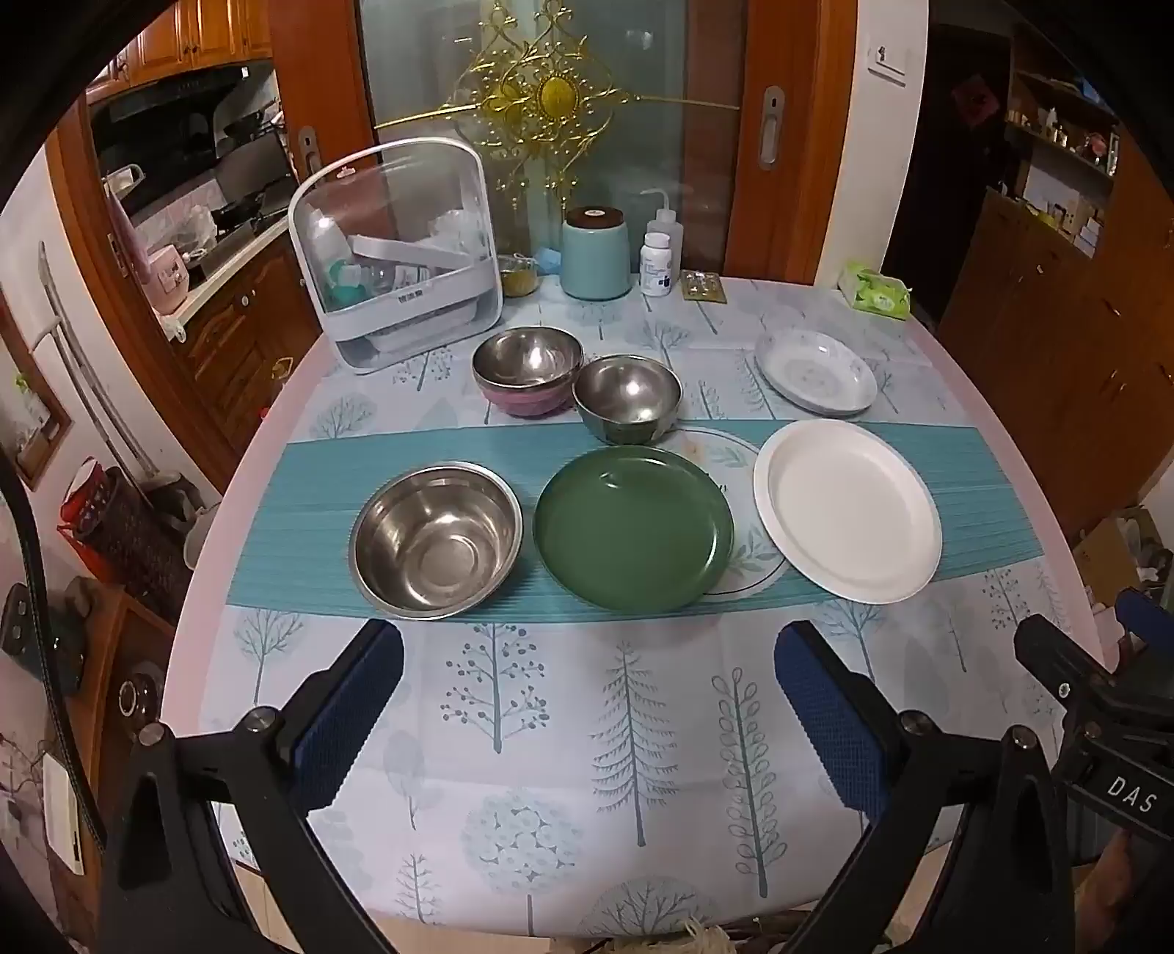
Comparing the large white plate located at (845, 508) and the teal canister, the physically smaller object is the teal canister.
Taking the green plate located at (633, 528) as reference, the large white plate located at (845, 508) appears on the right side in the photo.
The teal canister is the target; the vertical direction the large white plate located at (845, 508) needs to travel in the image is up.
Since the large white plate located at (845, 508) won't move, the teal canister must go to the right in the image to meet it.
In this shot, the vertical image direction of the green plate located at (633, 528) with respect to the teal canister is down.
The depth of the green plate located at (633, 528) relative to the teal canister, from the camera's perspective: closer.
